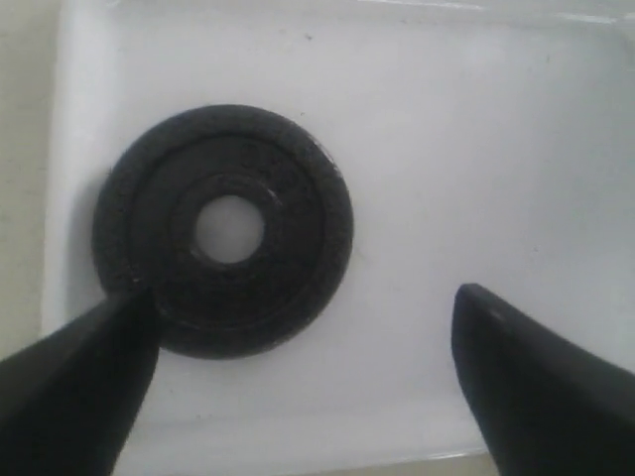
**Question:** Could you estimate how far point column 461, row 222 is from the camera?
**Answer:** approximately 8.1 in

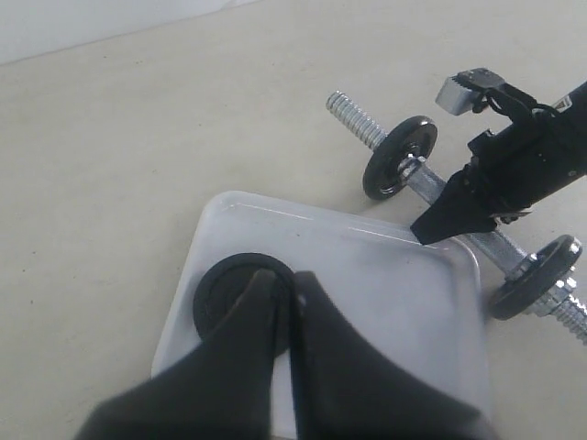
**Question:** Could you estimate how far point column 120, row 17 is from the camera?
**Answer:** approximately 20.4 in

